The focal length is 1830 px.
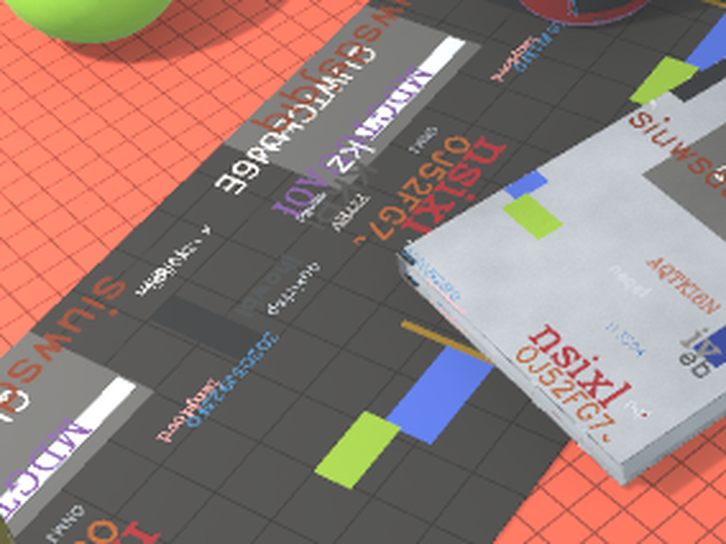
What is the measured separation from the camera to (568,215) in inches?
26.93

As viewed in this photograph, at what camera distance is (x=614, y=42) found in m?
0.769

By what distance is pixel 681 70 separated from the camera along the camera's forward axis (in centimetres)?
75.0

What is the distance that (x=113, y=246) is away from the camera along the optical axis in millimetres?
732

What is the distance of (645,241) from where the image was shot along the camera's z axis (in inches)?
26.33
